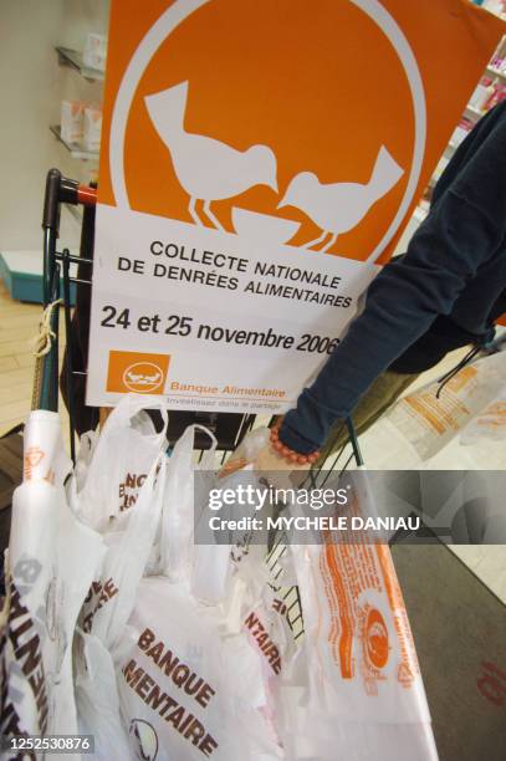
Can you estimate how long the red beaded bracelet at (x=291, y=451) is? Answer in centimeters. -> 6.7 centimeters.
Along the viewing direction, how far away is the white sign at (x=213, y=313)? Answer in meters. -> 0.657 meters.
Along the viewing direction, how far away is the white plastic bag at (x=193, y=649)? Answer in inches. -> 24.8 inches.
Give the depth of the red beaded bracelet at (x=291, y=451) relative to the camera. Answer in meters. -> 0.668 meters.
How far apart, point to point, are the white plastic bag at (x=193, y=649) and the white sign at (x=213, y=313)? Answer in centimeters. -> 44.4 centimeters.
